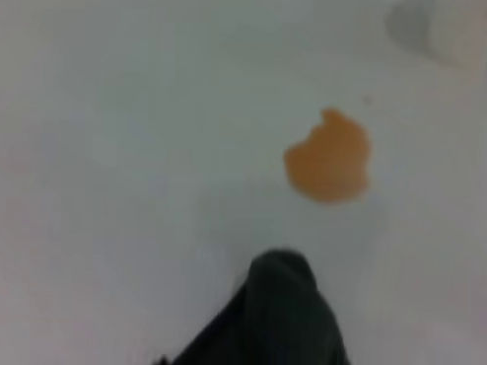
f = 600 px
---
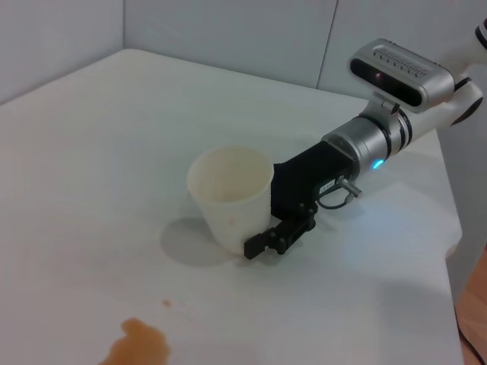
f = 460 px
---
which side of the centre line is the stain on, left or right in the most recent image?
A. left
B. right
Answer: A. left
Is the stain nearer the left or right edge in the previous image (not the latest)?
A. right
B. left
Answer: A. right
